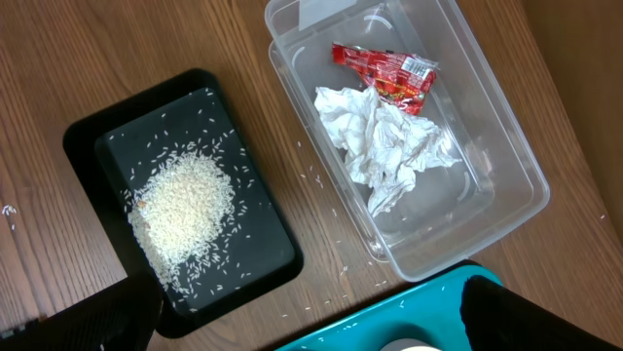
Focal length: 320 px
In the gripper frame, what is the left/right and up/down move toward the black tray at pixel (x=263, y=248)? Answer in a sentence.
It's 6.3 centimeters to the left and 18.7 centimeters down.

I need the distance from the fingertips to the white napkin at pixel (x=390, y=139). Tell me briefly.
Estimated at 31.1 centimeters.

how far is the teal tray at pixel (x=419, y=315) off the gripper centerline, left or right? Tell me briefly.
Best guess: 14.1 centimeters to the right.

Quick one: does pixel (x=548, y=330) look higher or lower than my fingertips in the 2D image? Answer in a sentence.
Pixel (x=548, y=330) is lower in the 2D image.

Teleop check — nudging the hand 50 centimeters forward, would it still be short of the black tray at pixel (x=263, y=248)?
no

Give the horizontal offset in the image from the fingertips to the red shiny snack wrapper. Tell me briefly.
Around 10.9 centimeters to the right.

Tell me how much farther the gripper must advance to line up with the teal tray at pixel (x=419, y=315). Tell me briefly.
22.3 centimeters from the fingertips.

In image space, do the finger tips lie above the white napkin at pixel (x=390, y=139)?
No.

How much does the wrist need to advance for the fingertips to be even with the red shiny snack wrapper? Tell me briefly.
The red shiny snack wrapper: 33.2 centimeters.

